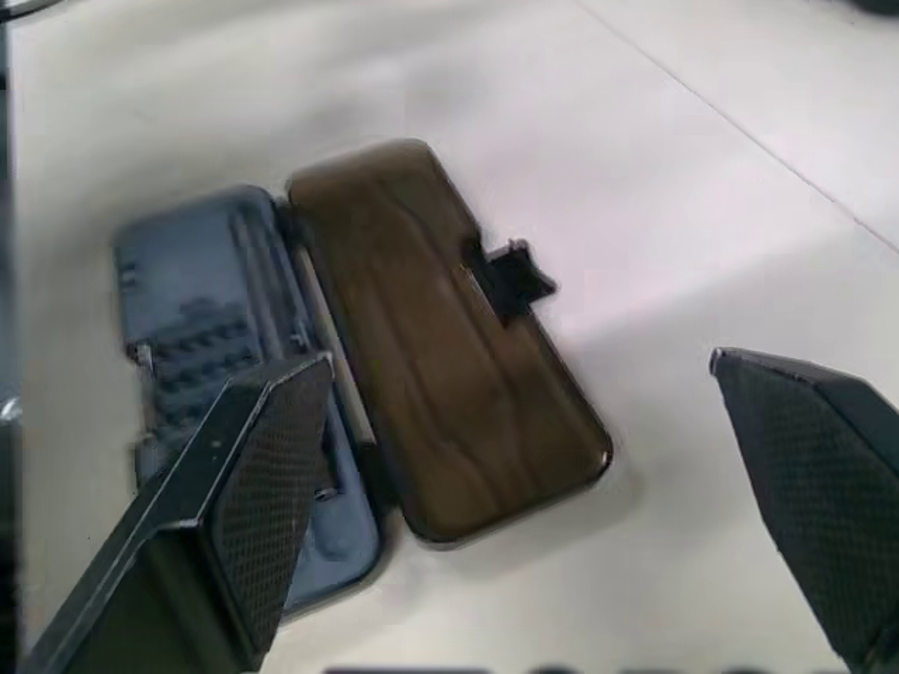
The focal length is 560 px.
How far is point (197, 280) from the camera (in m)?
0.251
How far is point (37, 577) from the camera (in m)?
0.196
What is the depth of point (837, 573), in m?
0.070
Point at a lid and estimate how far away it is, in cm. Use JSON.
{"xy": [436, 337], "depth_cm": 23.4}
